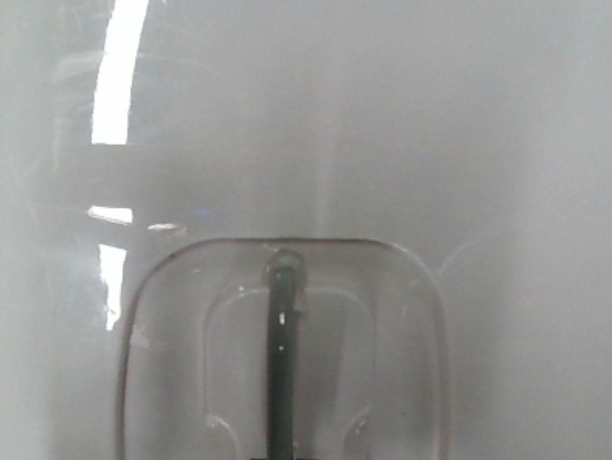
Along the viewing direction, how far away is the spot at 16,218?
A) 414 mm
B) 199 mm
B
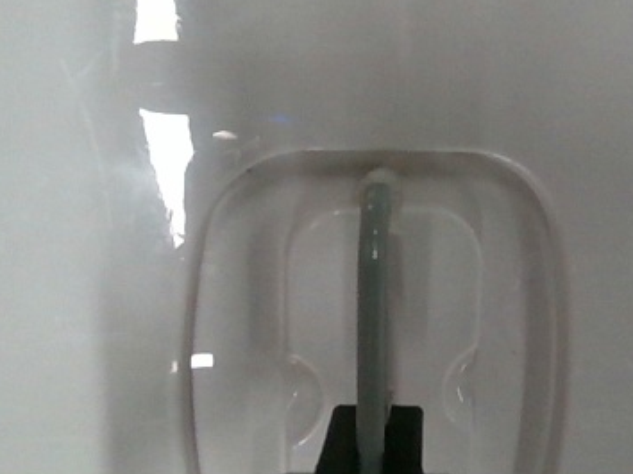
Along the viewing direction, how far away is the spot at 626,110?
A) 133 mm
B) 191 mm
B
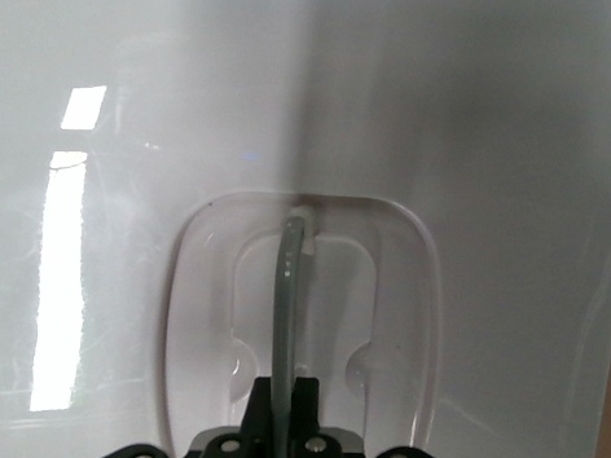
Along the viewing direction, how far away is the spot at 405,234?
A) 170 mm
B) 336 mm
A
